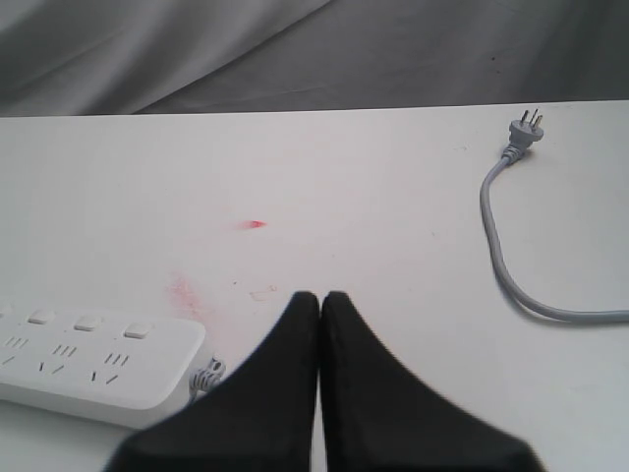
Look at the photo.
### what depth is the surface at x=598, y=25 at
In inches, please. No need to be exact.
It's roughly 42 in from the lens.

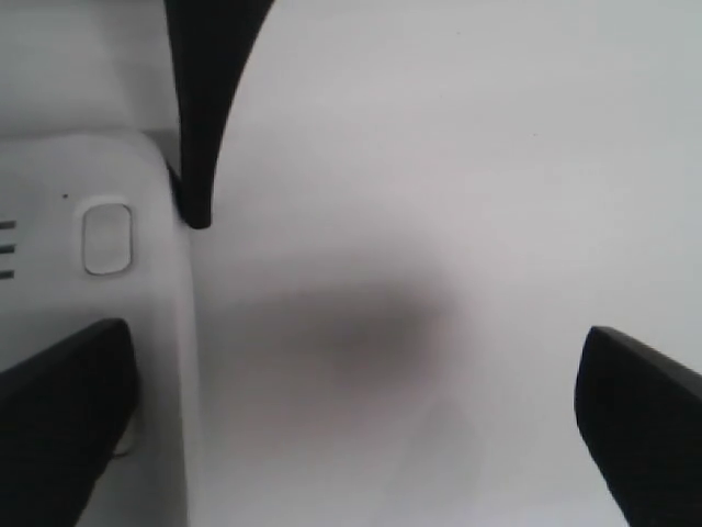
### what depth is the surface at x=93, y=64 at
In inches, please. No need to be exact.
It's roughly 6 in from the lens.

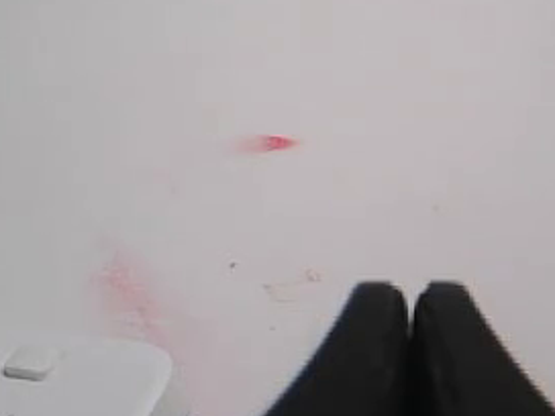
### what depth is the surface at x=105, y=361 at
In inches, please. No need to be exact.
It's roughly 14 in from the lens.

